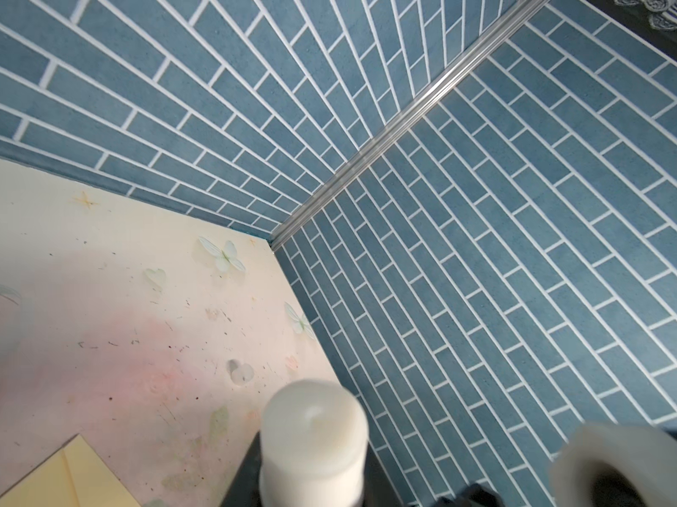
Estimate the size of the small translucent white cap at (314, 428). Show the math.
Real span ≈ 2.4 cm
Endpoints: (261, 426), (368, 430)
Apparent span = √((368 − 261)² + (430 − 426)²) = 107 px
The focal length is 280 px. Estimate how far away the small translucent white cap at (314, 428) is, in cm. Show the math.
Distance from the camera = focal length × real span ÷ apparent span = 280 × 2.4 ÷ 107 = 6.3 cm
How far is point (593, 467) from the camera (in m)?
0.09
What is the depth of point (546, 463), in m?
0.55
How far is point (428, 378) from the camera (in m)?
0.66
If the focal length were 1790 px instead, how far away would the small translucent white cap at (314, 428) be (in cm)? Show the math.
Distance from the camera = focal length × real span ÷ apparent span = 1790 × 2.4 ÷ 107 = 40.1 cm
